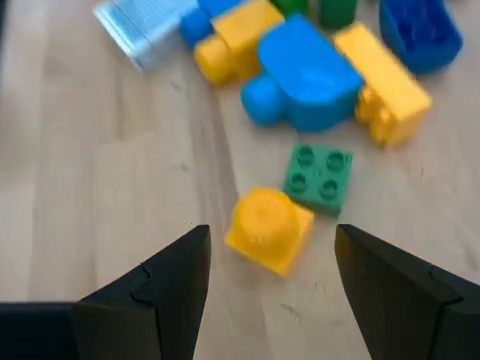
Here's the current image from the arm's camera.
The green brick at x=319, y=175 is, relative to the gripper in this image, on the right.
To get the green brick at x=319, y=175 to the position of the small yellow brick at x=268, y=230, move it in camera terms 3.0 centimetres to the left, 2.2 centimetres down and 4.1 centimetres back.
